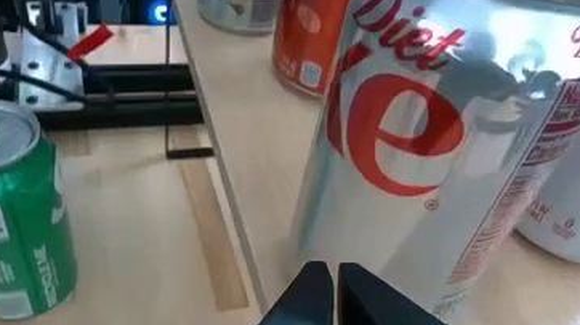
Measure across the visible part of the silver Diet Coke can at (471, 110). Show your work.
Physical size ≈ 5.7 cm
Opposite edges: (338, 54), (564, 149)
Size in the image = sqrt((564 - 338)^2 + (149 - 54)^2) = 245 px
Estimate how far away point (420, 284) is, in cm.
14.7
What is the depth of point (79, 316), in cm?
32.4
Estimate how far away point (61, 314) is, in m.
0.322
